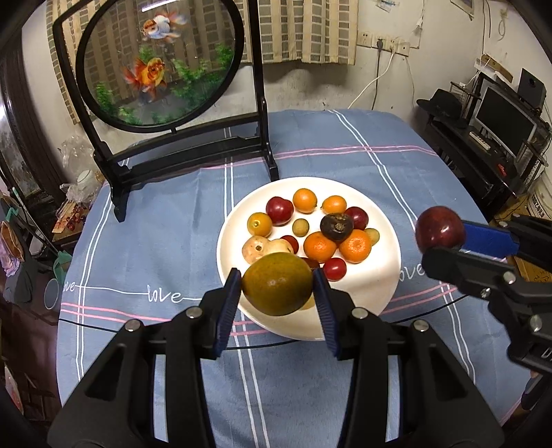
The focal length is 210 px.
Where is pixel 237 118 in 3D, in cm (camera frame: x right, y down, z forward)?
(-7.0, -18.6, 36.0)

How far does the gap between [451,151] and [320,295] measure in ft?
3.802

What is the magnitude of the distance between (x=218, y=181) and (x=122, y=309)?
11.75 inches

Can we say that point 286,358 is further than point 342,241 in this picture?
No

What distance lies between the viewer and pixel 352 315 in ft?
0.250

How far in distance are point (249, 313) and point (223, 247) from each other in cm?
9.8

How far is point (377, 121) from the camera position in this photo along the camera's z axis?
510mm

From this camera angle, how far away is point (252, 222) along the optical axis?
0.288 m

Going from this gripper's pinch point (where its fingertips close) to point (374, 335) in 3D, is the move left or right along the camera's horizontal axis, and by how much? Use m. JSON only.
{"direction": "right", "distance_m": 0.037}

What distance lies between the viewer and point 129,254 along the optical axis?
30.7 centimetres

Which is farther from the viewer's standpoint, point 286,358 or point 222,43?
point 222,43

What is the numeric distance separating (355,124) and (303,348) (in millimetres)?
516

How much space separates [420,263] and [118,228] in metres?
0.550

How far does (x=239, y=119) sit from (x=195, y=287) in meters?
0.300

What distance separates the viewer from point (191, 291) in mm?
272

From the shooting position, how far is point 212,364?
20.9 cm

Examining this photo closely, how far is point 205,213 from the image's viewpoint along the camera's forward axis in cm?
35.4

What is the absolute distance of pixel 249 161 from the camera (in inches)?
17.45

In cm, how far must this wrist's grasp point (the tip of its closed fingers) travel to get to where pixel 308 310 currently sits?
14.8

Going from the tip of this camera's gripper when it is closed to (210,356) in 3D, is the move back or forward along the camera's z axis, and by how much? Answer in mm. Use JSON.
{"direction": "back", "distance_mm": 66}

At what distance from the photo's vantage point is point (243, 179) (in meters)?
0.410

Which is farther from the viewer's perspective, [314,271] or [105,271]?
[105,271]

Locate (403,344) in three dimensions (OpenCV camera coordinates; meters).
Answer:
(0.050, 0.049, 0.061)

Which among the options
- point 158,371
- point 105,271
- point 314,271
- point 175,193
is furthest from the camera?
point 175,193

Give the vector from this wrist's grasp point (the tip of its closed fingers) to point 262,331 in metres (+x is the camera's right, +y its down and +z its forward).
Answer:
(-0.016, 0.105, 0.105)

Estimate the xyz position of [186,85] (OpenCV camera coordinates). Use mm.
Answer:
(-151, -225, 284)

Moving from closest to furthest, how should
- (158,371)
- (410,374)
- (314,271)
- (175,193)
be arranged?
(410,374) → (314,271) → (158,371) → (175,193)
